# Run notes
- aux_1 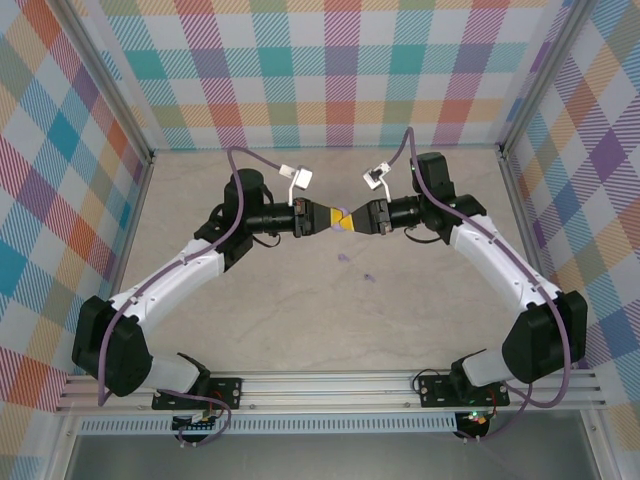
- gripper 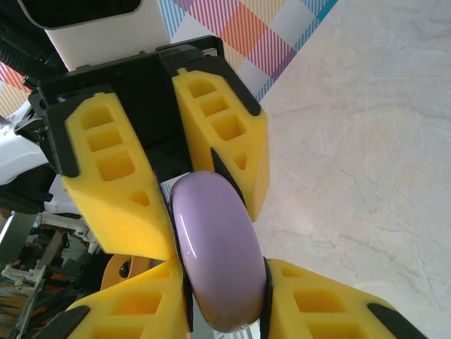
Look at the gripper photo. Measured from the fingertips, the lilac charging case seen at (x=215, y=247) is 3.0 cm away.
